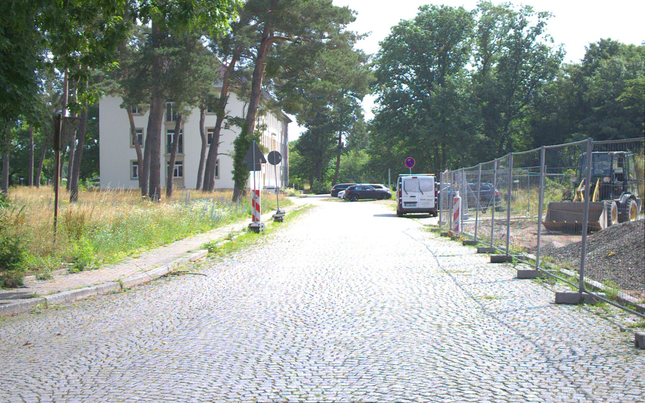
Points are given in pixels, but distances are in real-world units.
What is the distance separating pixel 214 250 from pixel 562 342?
52.3ft

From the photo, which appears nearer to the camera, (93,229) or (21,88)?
(21,88)

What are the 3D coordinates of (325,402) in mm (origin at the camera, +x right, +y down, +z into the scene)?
(35, 1396, 7905)

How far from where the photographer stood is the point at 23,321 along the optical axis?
42.9 feet

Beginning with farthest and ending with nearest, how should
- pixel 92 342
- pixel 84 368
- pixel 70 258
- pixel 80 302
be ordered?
pixel 70 258, pixel 80 302, pixel 92 342, pixel 84 368

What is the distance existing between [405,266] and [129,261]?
5455 mm

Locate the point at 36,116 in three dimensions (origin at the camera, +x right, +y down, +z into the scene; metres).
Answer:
(-4.08, -1.15, 16.51)

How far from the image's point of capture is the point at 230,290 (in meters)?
16.1

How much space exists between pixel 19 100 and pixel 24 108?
496mm

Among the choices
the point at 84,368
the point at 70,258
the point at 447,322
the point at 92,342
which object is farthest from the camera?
the point at 70,258

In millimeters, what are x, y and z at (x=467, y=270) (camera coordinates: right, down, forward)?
(2421, 1201, 18910)

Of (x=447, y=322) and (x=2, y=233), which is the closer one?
(x=447, y=322)

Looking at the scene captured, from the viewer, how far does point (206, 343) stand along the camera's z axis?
35.5 feet

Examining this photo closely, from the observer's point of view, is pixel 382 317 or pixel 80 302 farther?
pixel 80 302

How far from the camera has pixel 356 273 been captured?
18.6 meters

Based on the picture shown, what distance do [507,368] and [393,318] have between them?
10.4 ft

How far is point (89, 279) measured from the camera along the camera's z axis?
17.9m

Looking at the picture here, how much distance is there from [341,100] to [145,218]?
3948 centimetres

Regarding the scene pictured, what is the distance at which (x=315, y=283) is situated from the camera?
55.7ft

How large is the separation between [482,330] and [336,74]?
5579cm

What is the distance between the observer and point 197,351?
10.1m

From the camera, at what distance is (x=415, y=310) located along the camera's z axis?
43.3 feet

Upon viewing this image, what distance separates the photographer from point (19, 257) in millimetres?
18172
